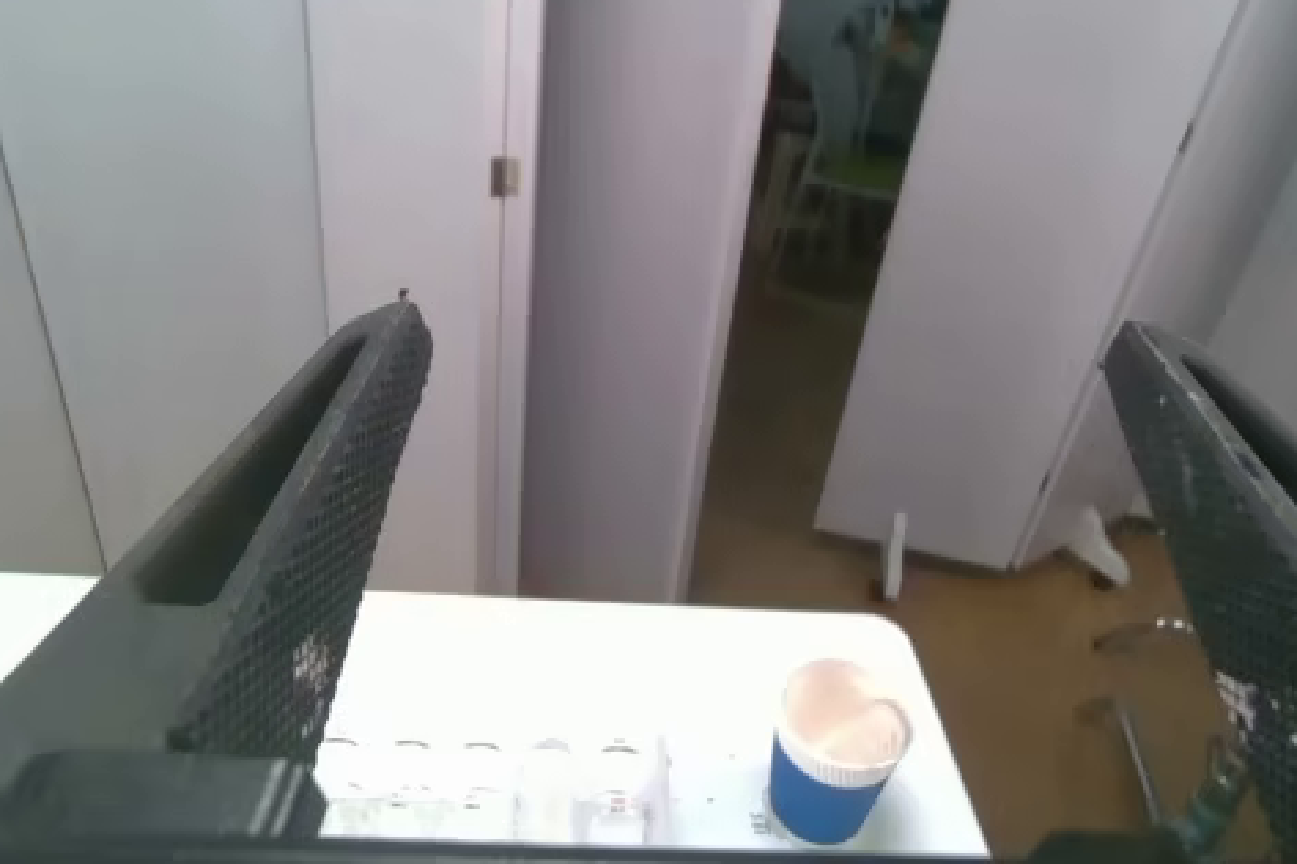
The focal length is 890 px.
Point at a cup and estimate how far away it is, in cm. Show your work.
Location: (843, 736)
Opposite edges: (774, 738), (893, 768)
Size in pixels = √((893 − 774)² + (768 − 738)²) = 123 px
Real size ≈ 6.5 cm
Depth = focal length × real size ÷ size in pixels = 890 × 6.5 ÷ 123 = 47.0 cm
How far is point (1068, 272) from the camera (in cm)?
146.2
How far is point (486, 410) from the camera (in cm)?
110.2
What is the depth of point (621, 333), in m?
1.267
